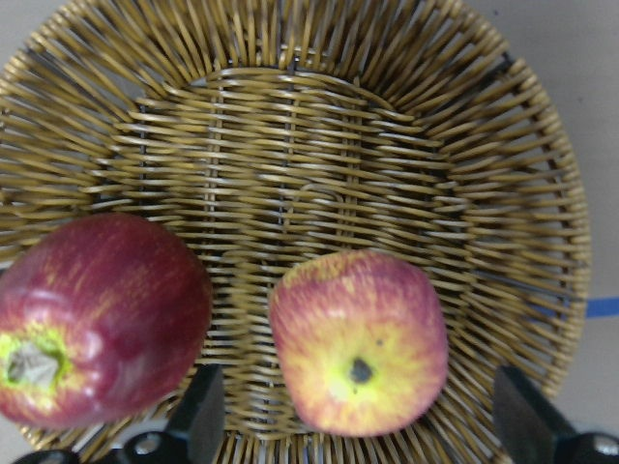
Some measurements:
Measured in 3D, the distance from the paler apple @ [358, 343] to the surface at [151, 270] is 75 millimeters.
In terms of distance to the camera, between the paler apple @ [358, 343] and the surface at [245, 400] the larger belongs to the surface at [245, 400].
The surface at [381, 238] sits 207 millimeters from the camera.
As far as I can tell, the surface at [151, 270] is 155 millimeters from the camera.
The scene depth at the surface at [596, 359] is 221 millimeters.
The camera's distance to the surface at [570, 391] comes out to 224 millimeters.
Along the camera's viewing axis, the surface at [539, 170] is 175 millimeters out.
